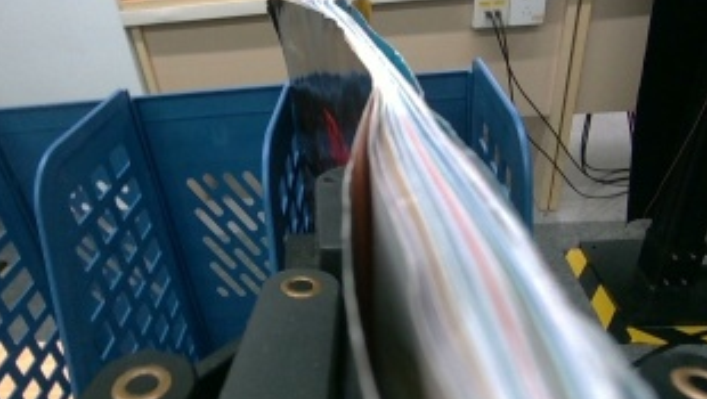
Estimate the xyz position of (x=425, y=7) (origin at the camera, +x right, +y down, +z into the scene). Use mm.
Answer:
(180, -483, 1238)

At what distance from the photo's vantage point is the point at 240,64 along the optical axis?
1.33m

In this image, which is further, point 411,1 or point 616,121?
point 616,121

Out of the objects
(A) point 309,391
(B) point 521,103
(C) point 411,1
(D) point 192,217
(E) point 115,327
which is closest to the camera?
(A) point 309,391

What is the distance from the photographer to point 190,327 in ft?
0.97

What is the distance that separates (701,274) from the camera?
4.275ft

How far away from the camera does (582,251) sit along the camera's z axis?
4.665 ft

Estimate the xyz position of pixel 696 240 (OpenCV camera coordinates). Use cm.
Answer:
(80.5, 9.5, 121.6)

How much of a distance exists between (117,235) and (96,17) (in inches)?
51.29

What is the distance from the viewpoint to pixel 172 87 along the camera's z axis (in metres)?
1.38

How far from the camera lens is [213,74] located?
1352 millimetres

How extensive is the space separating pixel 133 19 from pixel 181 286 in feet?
4.00

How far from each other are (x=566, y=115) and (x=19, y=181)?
141.1 cm

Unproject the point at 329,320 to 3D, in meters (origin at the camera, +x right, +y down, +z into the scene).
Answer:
(-0.003, 0.016, 0.067)

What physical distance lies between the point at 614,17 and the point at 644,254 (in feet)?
1.99

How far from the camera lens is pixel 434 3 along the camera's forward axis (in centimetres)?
123.1

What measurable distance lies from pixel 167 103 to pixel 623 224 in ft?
5.15

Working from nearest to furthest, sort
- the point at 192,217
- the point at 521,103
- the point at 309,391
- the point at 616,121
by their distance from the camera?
the point at 309,391 < the point at 192,217 < the point at 521,103 < the point at 616,121

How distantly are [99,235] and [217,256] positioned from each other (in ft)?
0.30

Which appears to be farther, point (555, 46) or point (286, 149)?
point (555, 46)

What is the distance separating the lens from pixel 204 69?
1348 mm

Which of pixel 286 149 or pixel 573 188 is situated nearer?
pixel 286 149

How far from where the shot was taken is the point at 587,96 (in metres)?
1.38
